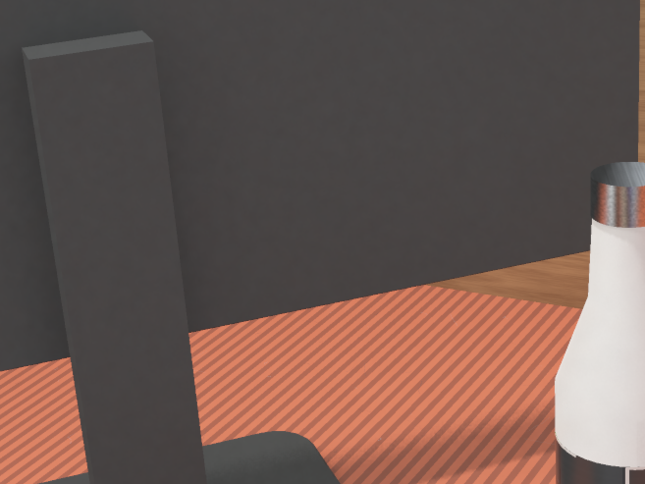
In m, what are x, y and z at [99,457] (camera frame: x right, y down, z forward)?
(-0.108, 0.104, 0.668)

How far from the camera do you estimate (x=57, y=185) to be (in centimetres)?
61.7

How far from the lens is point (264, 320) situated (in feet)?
3.270

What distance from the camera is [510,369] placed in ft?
2.947

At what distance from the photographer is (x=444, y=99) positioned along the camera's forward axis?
69.3 cm

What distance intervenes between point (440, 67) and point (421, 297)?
35.1cm

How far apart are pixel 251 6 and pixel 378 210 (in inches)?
4.96

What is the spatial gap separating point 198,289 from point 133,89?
0.387 feet

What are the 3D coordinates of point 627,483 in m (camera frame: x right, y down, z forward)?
(0.125, 0.099, 0.567)

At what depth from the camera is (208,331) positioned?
98.7 cm

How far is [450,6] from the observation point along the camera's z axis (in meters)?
0.677

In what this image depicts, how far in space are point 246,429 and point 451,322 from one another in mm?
192

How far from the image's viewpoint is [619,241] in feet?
1.787

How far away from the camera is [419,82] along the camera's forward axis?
27.00 inches

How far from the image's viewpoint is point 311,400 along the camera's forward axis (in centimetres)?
87.9

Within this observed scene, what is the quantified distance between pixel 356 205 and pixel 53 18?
179 mm

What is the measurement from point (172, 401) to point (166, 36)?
0.175 m

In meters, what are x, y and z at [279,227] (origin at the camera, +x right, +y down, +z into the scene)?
(-0.022, -0.007, 0.688)
